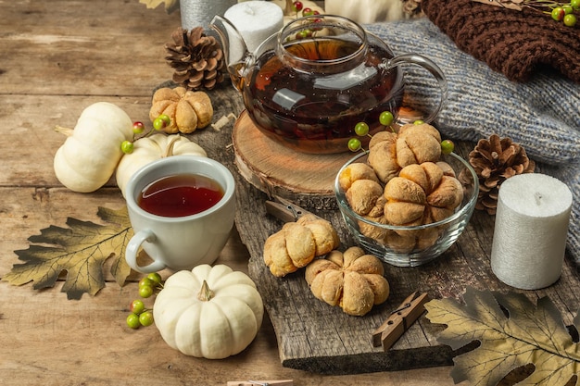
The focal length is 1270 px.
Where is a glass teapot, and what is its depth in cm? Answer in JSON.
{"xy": [320, 81], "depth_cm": 114.0}
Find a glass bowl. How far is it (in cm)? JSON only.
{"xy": [412, 236], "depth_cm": 105.2}
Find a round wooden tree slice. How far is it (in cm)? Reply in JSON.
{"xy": [285, 168], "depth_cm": 117.5}
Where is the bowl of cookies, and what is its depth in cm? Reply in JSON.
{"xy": [407, 195], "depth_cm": 102.6}
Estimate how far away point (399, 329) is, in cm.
102.1
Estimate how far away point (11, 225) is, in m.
1.173
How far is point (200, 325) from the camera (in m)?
1.007
